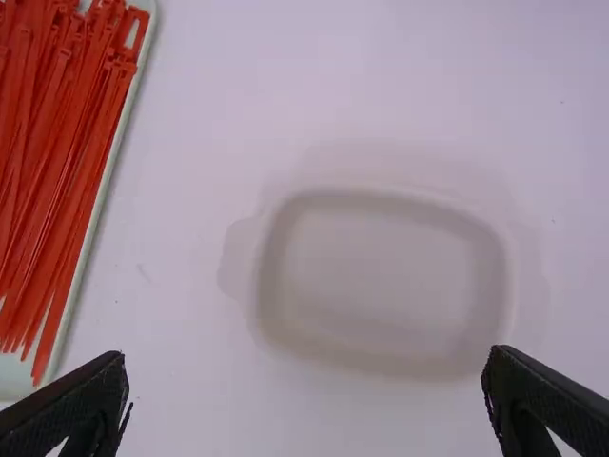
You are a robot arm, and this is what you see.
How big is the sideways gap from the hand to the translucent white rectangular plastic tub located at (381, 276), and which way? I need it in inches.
right by 2.4 in
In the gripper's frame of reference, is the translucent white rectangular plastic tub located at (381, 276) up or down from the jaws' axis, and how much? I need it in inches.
down by 3.7 in
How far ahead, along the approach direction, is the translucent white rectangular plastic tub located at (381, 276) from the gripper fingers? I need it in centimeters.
19.3 cm
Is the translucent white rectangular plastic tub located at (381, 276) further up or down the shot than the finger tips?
up
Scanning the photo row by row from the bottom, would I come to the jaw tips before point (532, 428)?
no
